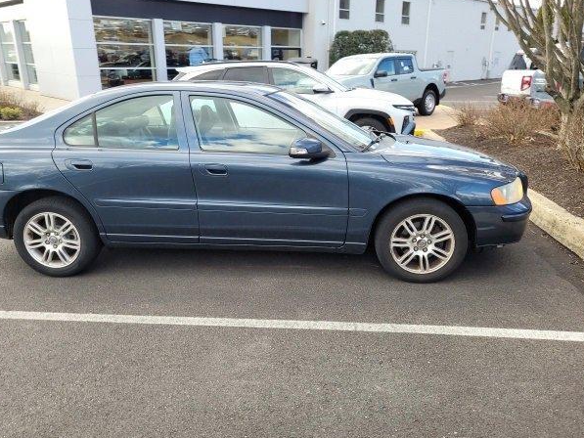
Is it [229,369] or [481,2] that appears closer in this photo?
[229,369]

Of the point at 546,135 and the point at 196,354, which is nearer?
the point at 196,354

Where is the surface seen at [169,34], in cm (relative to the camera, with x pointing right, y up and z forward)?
(-487, 734, 2063)

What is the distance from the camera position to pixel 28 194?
13.7ft

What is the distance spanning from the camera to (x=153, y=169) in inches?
159

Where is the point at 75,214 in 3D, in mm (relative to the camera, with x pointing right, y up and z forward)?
(-1758, 36, 4191)

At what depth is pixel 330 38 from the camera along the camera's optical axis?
25.8m

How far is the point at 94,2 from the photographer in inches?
708

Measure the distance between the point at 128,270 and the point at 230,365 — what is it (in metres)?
1.77

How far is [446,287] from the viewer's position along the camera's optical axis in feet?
13.4

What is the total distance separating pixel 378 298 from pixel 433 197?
0.90m

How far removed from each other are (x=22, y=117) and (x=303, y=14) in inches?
623

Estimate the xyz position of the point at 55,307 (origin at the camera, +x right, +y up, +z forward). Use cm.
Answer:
(-175, -65, 380)

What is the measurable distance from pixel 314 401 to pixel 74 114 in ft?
9.76

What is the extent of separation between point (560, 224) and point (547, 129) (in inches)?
159

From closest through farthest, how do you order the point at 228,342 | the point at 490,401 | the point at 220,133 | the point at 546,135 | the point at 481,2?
the point at 490,401 → the point at 228,342 → the point at 220,133 → the point at 546,135 → the point at 481,2

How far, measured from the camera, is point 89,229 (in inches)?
167

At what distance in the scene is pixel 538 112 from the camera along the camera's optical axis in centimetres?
870

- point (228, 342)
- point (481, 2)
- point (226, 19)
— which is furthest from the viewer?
point (481, 2)

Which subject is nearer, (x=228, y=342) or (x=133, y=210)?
(x=228, y=342)

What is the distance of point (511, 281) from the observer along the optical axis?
4.21 meters

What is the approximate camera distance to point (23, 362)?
122 inches

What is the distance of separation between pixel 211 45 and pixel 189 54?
1.31m
